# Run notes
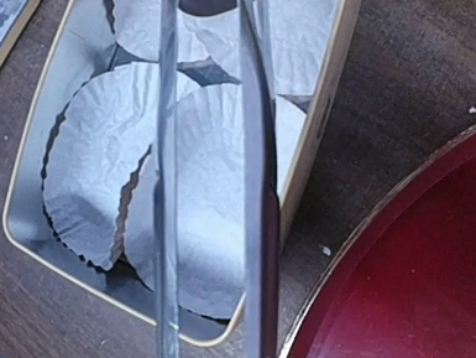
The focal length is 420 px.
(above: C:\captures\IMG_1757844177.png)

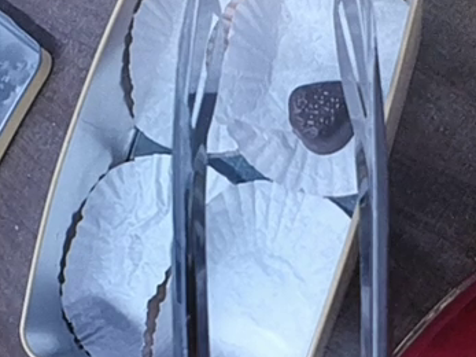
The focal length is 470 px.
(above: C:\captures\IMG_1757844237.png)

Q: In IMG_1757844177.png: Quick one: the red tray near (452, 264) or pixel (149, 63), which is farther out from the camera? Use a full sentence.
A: Out of pixel (149, 63) and the red tray near (452, 264), the one further from the camera is pixel (149, 63).
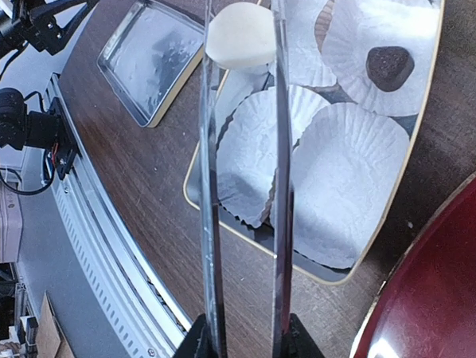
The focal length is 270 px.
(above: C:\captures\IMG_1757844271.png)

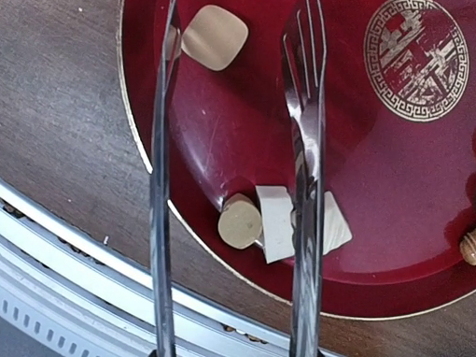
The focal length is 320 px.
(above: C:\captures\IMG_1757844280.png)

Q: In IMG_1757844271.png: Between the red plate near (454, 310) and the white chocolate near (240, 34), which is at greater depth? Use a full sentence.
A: Depth comparison of the red plate near (454, 310) and the white chocolate near (240, 34): the farther is the red plate.
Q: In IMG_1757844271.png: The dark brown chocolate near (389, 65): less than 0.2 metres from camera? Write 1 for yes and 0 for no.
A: 1
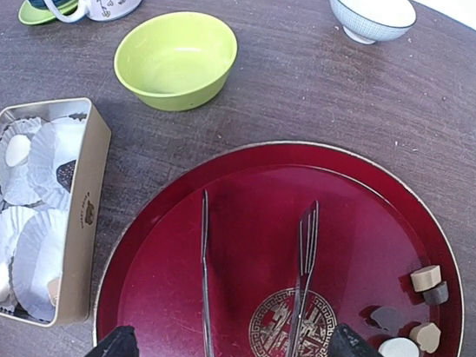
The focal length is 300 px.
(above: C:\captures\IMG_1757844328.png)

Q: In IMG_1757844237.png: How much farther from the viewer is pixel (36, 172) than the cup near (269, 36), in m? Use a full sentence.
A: Behind the cup near (269, 36), at a greater camera distance, sits pixel (36, 172), by 0.05 metres.
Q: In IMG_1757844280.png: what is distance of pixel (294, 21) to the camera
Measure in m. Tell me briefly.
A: Pixel (294, 21) lies at roughly 0.14 metres from the camera.
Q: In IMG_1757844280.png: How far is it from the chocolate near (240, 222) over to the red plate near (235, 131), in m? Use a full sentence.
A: Going straight from the chocolate near (240, 222) to the red plate near (235, 131) covers 0.05 metres.
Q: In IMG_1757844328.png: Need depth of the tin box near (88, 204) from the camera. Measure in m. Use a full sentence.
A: The tin box near (88, 204) appears at a camera distance of 0.22 metres.
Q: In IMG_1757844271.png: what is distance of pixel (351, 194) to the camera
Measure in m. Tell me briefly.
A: The range from the camera to pixel (351, 194) is 0.16 metres.
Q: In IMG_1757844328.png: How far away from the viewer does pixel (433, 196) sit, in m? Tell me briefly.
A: Pixel (433, 196) lies at roughly 0.25 metres from the camera.
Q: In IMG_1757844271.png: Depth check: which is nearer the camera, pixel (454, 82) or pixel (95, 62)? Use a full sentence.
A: In the depth comparison of pixel (454, 82) and pixel (95, 62), the closer one is pixel (454, 82).
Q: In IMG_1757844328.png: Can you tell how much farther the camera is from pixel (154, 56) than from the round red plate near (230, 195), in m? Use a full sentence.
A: The distance from the camera to pixel (154, 56) exceeds that to the round red plate near (230, 195) by 0.04 metres.
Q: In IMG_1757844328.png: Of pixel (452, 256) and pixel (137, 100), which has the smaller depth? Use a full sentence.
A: Between pixel (452, 256) and pixel (137, 100), the lens is nearest to pixel (452, 256).
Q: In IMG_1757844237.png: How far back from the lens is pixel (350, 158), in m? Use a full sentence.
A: From where the picture was taken, pixel (350, 158) is about 0.18 metres away.
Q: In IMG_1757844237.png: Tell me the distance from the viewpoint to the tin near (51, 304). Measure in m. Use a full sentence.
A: Relative to the camera, the tin near (51, 304) sits at a depth of 0.19 metres.
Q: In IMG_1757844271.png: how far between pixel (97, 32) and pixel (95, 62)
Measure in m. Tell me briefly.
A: Straight-line distance, pixel (97, 32) to pixel (95, 62): 0.08 metres.
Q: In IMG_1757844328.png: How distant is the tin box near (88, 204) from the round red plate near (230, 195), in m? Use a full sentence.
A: Between the round red plate near (230, 195) and the tin box near (88, 204), the distance is 0.12 metres.
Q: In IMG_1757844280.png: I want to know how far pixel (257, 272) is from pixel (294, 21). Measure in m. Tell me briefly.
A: As the crow flies, pixel (257, 272) to pixel (294, 21) is 0.13 metres.
